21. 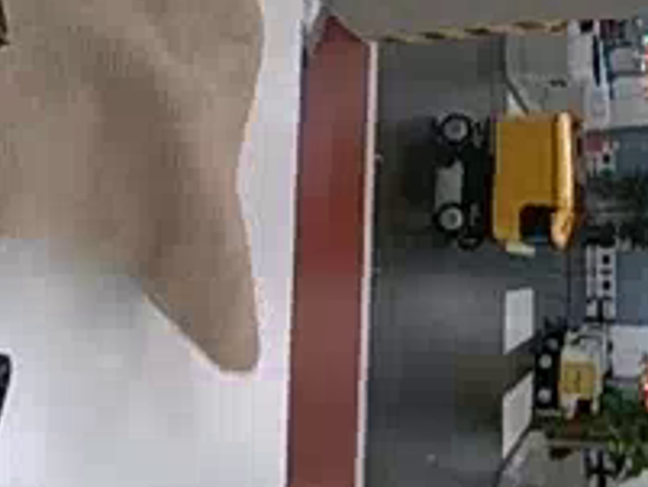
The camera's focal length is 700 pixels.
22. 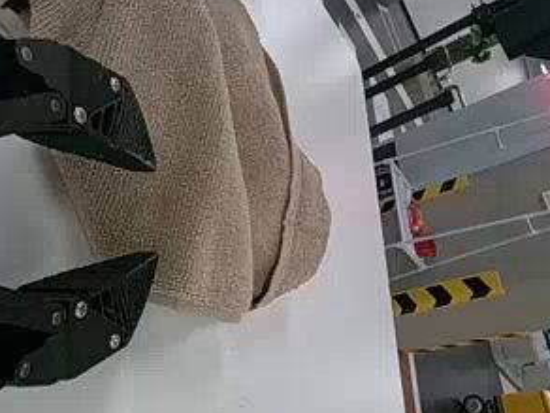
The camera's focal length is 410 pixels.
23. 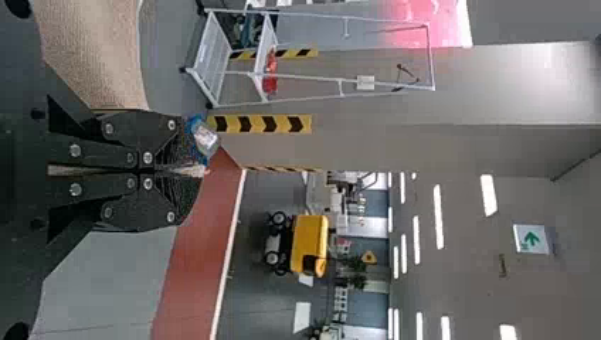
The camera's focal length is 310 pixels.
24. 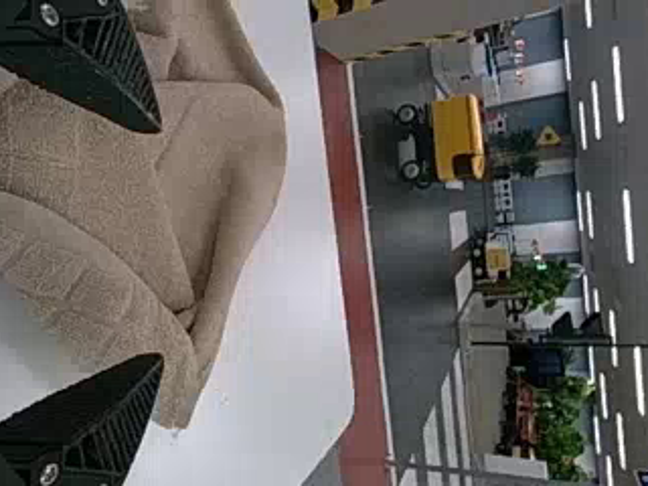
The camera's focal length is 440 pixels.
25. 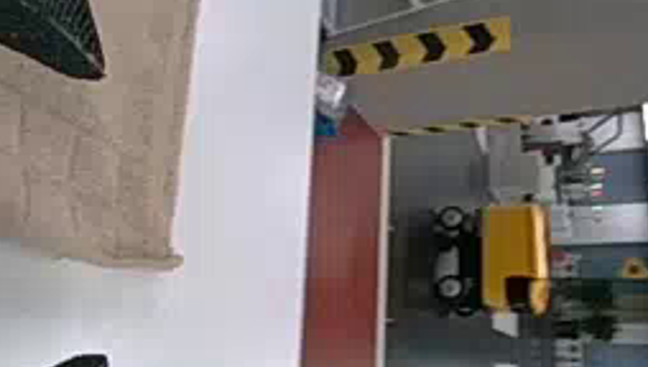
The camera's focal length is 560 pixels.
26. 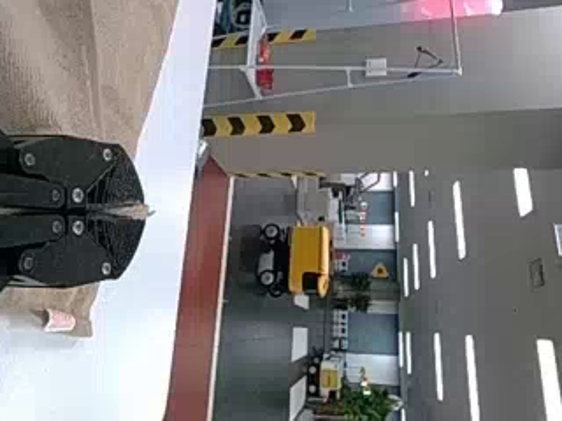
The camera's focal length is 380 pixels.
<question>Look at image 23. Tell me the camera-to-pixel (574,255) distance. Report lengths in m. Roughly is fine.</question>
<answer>2.2 meters</answer>
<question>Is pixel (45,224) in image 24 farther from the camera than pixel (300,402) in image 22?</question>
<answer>nope</answer>
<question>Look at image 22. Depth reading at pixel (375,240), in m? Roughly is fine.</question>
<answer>0.6 meters</answer>
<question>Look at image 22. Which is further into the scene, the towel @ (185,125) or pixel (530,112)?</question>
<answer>pixel (530,112)</answer>
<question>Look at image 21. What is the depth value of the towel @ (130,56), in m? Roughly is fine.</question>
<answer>0.3 meters</answer>
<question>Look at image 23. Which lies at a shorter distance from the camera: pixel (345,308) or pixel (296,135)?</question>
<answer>pixel (296,135)</answer>
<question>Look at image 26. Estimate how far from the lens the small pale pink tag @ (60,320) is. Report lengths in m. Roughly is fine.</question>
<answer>0.3 meters</answer>
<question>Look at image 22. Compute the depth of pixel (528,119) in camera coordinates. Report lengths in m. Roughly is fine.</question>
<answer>2.0 meters</answer>
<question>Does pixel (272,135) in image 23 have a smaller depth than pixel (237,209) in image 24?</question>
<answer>nope</answer>
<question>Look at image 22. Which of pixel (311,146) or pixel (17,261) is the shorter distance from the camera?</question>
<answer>pixel (17,261)</answer>
